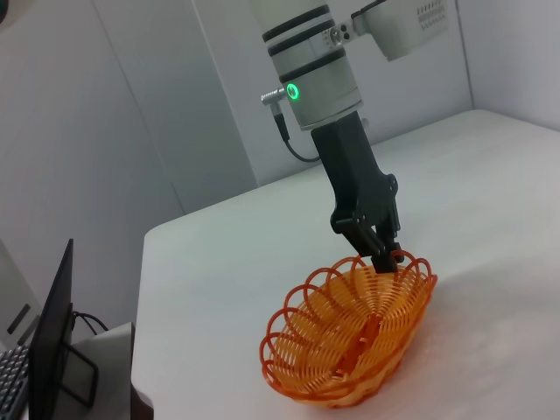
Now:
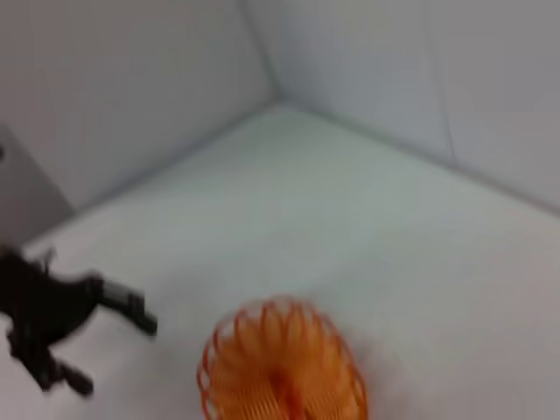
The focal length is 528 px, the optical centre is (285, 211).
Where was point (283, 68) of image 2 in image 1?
[483, 73]
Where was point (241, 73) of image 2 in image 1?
[437, 77]
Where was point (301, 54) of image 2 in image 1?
[507, 53]
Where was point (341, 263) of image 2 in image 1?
[532, 231]
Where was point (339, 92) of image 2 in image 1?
[545, 90]
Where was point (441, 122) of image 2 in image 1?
out of view
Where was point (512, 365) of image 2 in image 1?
out of view
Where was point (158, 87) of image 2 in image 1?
[357, 77]
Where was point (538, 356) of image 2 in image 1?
out of view
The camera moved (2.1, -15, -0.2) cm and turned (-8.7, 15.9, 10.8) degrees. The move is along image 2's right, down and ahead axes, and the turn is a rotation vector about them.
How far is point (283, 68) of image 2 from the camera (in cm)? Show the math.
Same point in image 1: (483, 73)
Lens distortion: small
Without the rotation = (483, 73) rotated by (8.7, -15.9, -10.8) degrees = (299, -28)
Disparity in y = -28 - 68 = -96 px
Pixels from centre = -28 - 211 = -239 px
Depth = (focal length * move down - pixels from centre * move ahead) / disparity = (528 * (-15) - (-239) * (-0.2)) / (-96) = (-7920 - 47.8) / (-96) = -7967.8 / (-96) = 83.0 cm
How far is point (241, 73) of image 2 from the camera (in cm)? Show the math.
Same point in image 1: (437, 77)
Lens distortion: small
Without the rotation = (437, 77) rotated by (8.7, -15.9, -10.8) degrees = (255, -20)
Disparity in y = -20 - 73 = -93 px
Pixels from centre = -20 - 211 = -231 px
Depth = (focal length * move down - pixels from centre * move ahead) / disparity = (528 * (-15) - (-231) * (-0.2)) / (-93) = (-7920 - 46.2) / (-93) = -7966.2 / (-93) = 85.7 cm
